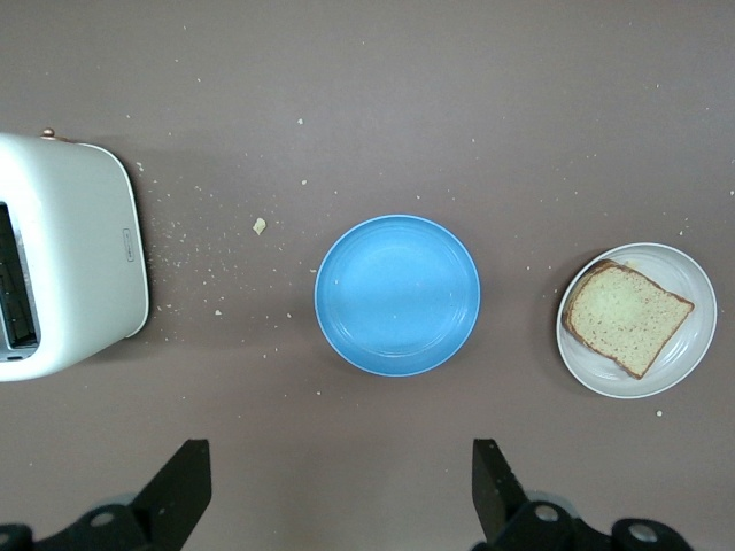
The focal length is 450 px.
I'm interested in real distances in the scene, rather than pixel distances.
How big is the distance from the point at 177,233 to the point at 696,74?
640 mm

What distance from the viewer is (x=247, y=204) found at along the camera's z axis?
0.533m

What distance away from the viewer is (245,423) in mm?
584

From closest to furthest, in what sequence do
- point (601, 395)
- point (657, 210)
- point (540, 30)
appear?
point (540, 30)
point (657, 210)
point (601, 395)

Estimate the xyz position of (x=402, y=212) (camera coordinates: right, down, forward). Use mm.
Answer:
(38, -81, 538)

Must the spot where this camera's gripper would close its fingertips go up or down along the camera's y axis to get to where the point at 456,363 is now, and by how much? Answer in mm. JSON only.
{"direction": "down", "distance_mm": 44}

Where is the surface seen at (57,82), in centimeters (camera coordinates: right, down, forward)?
(-35.8, -22.7, 50.5)

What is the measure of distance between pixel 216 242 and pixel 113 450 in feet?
1.042

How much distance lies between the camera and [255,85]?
509 millimetres

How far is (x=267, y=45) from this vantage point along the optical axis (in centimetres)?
50.1

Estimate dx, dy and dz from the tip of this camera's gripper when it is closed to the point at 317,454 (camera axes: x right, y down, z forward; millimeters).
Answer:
(-61, 170, 429)

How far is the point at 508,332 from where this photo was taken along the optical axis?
0.567m

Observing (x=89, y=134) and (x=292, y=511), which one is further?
(x=292, y=511)

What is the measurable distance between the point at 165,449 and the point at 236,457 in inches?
3.68

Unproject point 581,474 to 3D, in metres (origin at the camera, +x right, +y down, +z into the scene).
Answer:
(0.288, 0.266, 0.603)

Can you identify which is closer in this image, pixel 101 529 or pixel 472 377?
pixel 101 529

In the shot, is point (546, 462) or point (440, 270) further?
point (546, 462)

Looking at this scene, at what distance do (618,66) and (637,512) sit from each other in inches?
23.14

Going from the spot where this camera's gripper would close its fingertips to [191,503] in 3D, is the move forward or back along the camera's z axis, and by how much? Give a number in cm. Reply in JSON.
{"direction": "back", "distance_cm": 3.0}

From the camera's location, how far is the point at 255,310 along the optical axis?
1.826ft

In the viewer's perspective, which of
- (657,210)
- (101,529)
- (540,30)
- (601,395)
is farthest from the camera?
(601,395)

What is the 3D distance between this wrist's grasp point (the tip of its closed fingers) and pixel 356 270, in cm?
38.5

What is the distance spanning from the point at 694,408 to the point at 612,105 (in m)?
0.410

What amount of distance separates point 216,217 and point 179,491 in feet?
1.478

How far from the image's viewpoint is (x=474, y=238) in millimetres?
545

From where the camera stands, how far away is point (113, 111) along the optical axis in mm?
512

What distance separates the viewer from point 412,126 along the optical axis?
1.706ft
